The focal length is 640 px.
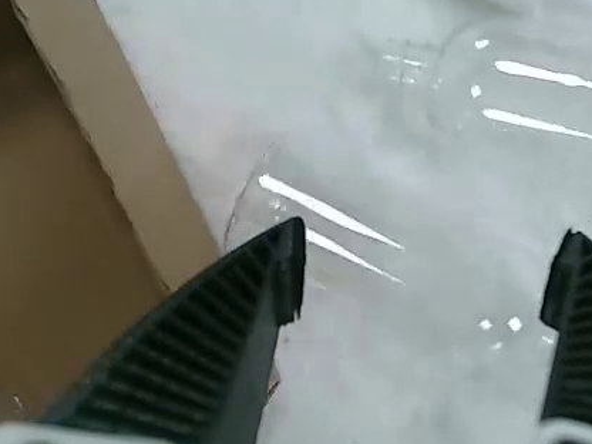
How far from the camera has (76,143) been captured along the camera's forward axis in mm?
264

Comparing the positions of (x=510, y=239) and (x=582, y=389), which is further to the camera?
(x=510, y=239)

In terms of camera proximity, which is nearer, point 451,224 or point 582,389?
point 582,389

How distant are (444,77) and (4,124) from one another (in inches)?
7.03

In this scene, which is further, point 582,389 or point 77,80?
point 77,80

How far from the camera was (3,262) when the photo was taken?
0.275m

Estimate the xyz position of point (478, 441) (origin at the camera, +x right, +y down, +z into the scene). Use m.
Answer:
(0.063, 0.075, 0.227)

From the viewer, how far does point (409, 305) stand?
0.773 ft

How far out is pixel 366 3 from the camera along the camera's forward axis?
0.223m

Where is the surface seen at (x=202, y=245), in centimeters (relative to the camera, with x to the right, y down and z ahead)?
(-3.3, 0.8, 23.6)

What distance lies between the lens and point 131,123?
0.231 m

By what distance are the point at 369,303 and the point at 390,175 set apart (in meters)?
0.048

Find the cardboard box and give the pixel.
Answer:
(66, 120)

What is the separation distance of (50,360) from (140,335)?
191 mm

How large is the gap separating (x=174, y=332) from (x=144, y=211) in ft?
0.368

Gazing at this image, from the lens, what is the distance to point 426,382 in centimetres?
23.9

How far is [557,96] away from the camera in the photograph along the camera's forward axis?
214 mm

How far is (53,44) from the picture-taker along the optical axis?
0.205 m
